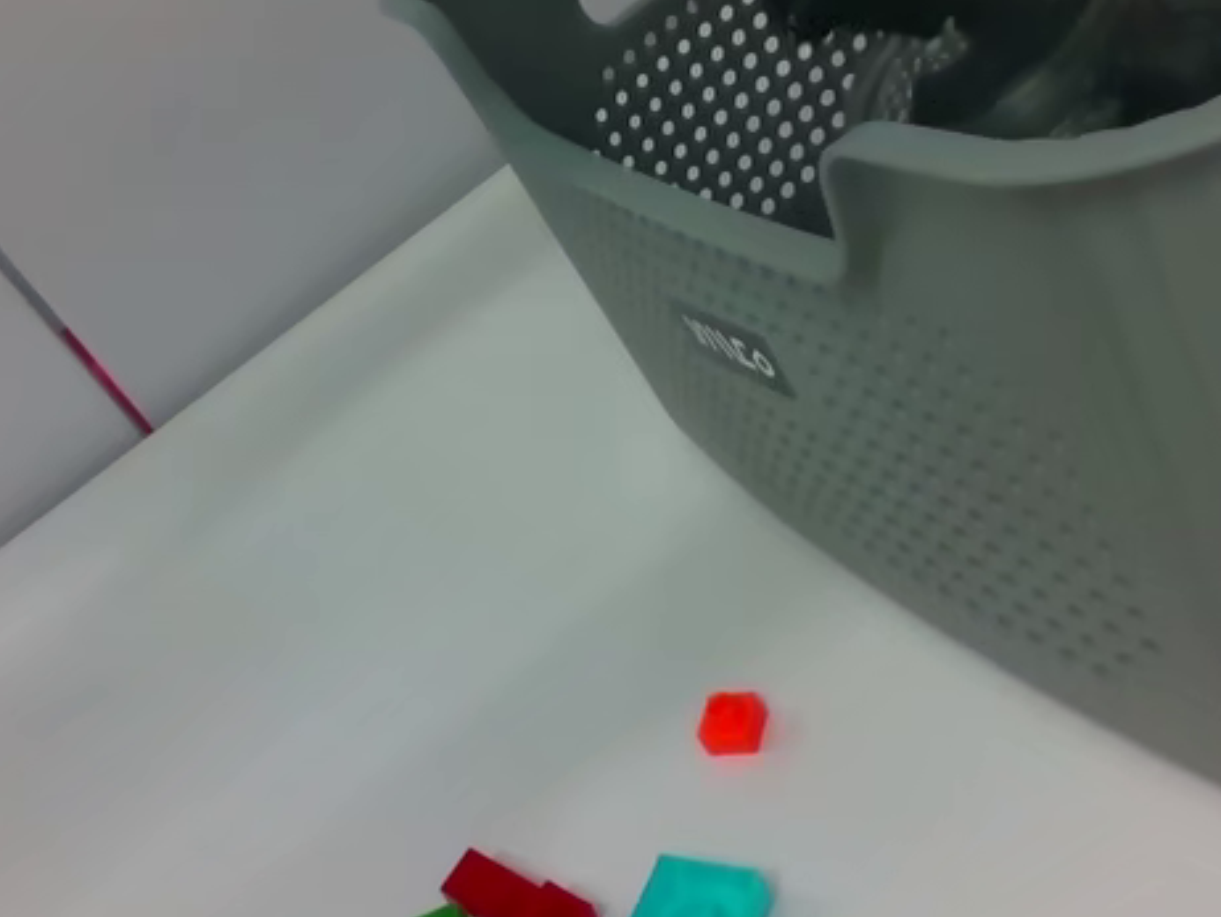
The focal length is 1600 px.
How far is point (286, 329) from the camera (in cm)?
88.3
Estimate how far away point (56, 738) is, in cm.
66.6
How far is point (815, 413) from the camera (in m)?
0.40
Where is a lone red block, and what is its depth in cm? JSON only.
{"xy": [730, 725], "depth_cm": 46.1}
